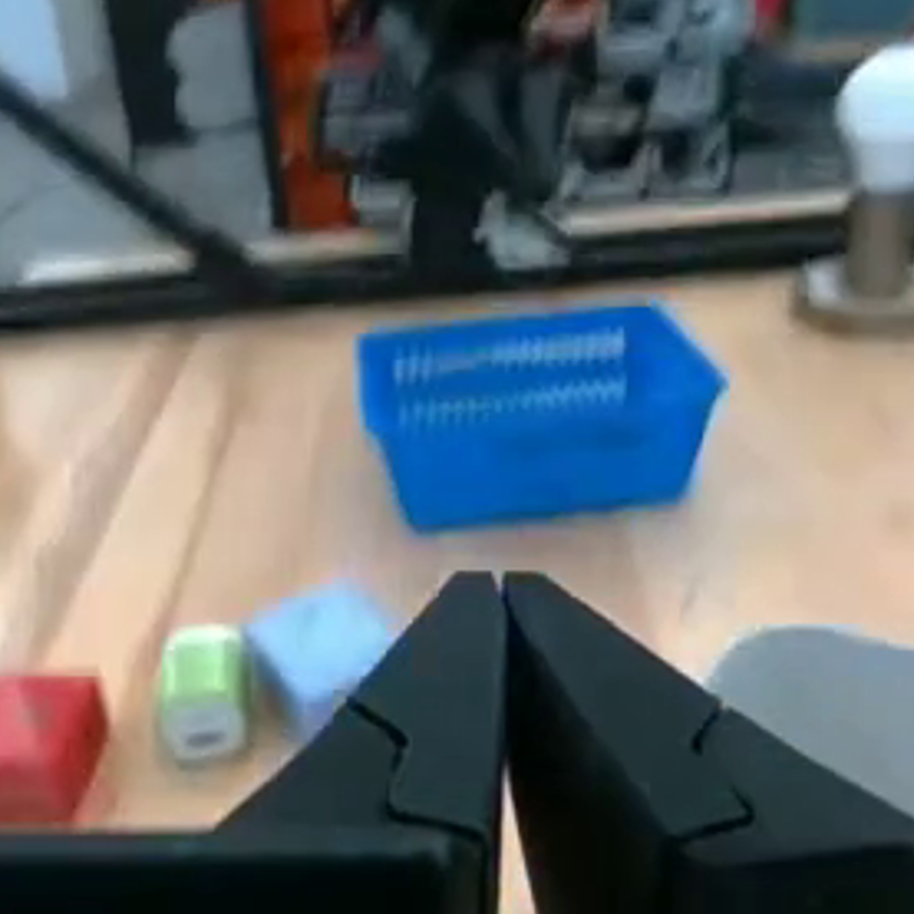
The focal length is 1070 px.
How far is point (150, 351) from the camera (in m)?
0.700
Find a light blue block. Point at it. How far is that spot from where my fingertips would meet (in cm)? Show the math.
Where the fingertips would meet: at (494, 615), depth ≈ 10.9 cm
Light blue block: at (325, 635), depth ≈ 36.3 cm
Ahead = object depth - fingertip depth = 36.3 - 10.9 = 25.4 cm
Right of the fingertips ≈ -3.3 cm
Down from the fingertips ≈ 5.0 cm
Straight-line distance = √(ahead² + right² + down²) = √(25.4² + (-3.3)² + 5.0²) = 26.1 cm
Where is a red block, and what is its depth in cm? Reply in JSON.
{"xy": [1, 744], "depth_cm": 32.7}
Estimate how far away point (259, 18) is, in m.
2.410
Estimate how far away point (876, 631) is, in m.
0.383
